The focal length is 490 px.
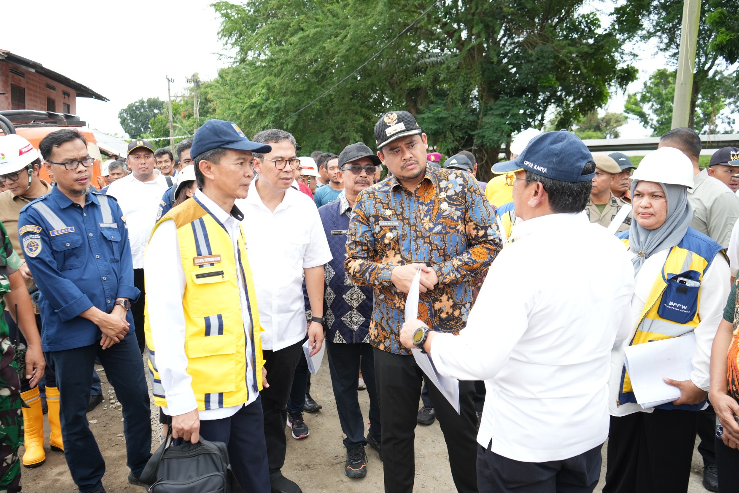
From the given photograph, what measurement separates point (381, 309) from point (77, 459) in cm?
211

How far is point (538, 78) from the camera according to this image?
519 inches

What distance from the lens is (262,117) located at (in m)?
16.4

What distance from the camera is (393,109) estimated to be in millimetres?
15984

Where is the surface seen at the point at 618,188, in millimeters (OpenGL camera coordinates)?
(2439, 563, -4820)

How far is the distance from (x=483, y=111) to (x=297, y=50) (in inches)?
226

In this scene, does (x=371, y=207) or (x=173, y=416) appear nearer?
(x=173, y=416)

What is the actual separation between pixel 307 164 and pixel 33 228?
4.49 m

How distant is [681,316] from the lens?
245 centimetres

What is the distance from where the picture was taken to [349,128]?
1559cm

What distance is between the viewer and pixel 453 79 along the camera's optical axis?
1388cm

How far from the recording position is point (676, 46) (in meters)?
13.5

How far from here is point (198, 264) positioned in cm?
226

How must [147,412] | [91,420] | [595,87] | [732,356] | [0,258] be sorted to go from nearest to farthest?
[732,356]
[0,258]
[147,412]
[91,420]
[595,87]

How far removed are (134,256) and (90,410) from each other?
1460mm

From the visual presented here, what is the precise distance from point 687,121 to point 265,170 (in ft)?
18.9

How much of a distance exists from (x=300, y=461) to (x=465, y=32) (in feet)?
42.6

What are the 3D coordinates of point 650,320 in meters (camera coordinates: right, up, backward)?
(1.44, -0.38, -2.52)

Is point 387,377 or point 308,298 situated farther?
point 308,298

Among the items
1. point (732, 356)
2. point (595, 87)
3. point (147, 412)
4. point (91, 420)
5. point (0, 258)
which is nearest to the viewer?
point (732, 356)

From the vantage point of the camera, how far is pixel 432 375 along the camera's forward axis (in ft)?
7.82

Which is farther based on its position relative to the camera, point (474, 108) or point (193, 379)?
point (474, 108)

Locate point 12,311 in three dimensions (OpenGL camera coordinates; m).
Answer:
(-2.08, -0.38, -2.88)
